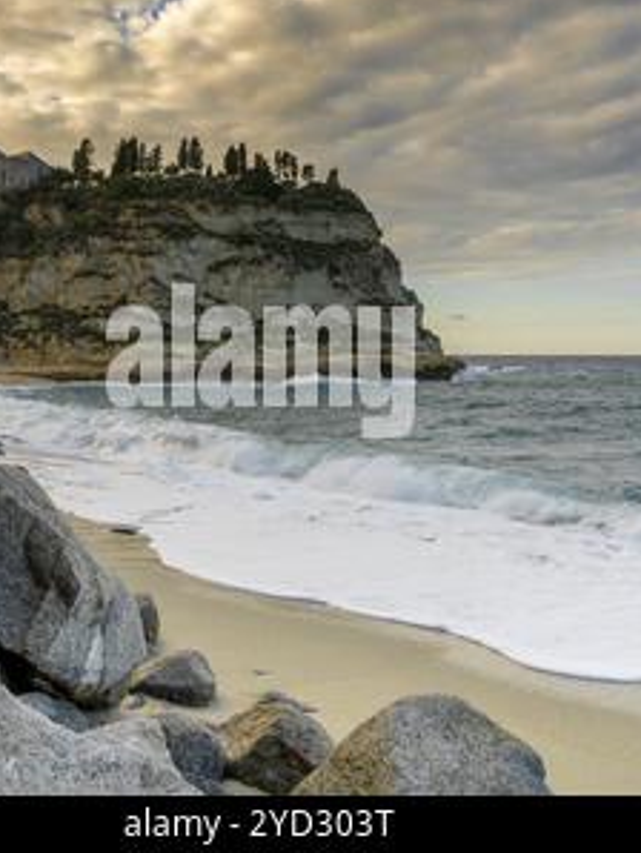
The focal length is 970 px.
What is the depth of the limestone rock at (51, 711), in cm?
501.2
